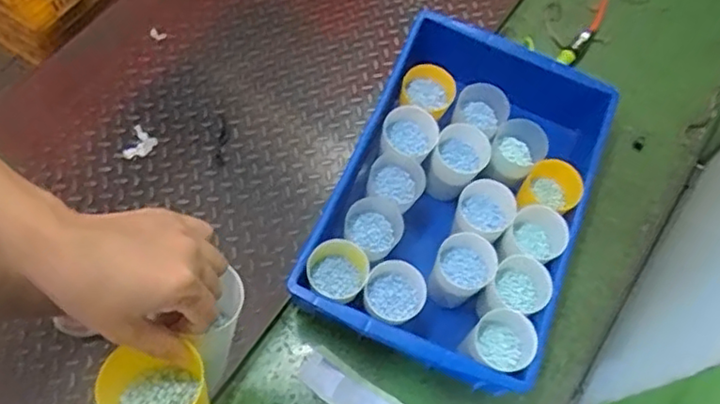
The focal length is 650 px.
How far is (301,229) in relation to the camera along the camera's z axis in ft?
4.170

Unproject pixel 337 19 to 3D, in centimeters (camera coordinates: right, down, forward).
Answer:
(-5.5, -45.9, 162.4)

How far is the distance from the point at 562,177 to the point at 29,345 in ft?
3.176

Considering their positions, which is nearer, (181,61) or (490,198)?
(490,198)

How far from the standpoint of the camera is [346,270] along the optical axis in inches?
28.29

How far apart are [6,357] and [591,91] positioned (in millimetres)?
1065

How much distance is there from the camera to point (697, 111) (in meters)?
0.993

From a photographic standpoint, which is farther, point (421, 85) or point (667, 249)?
point (667, 249)

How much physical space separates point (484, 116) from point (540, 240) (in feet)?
0.576

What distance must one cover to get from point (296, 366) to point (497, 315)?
239 millimetres

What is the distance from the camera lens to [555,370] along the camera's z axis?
77.8 centimetres

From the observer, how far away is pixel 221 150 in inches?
53.95

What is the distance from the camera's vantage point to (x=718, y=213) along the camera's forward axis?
3.134 ft

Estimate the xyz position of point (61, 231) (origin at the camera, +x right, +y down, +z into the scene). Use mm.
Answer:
(-170, 17, 368)

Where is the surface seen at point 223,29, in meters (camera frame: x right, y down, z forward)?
(-0.334, -0.421, 1.578)

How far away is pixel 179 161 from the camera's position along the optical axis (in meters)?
1.353

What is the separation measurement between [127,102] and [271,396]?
0.899m

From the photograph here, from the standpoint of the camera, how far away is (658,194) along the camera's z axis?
888 mm

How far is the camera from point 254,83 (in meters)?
1.477

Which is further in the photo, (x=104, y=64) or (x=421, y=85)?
(x=104, y=64)

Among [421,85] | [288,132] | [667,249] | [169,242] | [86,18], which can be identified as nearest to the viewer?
[169,242]

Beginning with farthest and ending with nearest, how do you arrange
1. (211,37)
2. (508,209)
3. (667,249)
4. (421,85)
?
(211,37) > (667,249) > (421,85) > (508,209)

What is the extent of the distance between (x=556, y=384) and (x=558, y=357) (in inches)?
1.31
